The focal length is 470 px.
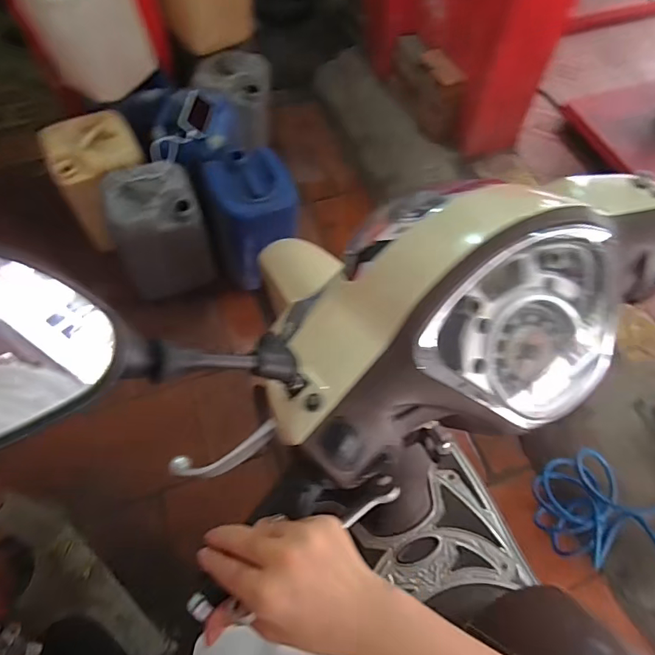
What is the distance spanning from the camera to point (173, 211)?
1.33 m

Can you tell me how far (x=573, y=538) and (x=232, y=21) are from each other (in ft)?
6.36

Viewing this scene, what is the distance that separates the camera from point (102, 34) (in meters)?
1.36

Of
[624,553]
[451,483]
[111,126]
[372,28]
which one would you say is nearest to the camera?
[451,483]

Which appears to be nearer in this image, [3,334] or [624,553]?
[3,334]

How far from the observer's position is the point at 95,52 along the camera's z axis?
1394 mm

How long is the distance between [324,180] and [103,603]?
60.22 inches

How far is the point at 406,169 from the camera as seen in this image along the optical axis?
182.1 centimetres

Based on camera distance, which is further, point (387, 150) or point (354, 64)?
point (354, 64)

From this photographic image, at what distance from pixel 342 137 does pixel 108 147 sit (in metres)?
0.98

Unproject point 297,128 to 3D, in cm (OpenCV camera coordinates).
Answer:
(-13.2, -87.1, 205.1)

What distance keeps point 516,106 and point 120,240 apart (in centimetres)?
152.3

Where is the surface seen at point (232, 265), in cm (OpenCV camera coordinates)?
(-29.7, -19.5, 147.0)

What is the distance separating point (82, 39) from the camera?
1.36 metres

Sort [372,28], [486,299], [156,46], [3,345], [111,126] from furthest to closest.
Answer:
[372,28] > [156,46] > [111,126] > [3,345] > [486,299]

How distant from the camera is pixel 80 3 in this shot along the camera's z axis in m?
1.29

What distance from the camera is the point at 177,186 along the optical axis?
137.4 centimetres

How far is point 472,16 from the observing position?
164.8cm

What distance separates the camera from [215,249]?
4.750 feet

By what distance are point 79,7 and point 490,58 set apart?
130.3cm

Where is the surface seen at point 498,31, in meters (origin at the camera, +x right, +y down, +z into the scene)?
(0.577, -1.000, 1.587)

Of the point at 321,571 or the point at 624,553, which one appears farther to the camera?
the point at 624,553

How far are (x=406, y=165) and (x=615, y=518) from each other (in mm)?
1353
